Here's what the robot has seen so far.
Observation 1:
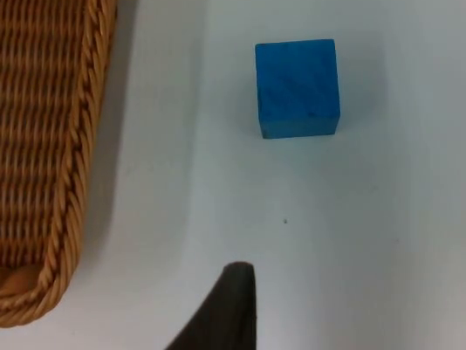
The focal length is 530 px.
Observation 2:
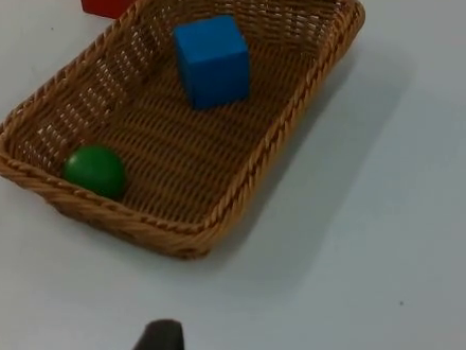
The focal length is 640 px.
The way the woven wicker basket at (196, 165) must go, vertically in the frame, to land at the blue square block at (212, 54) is up.
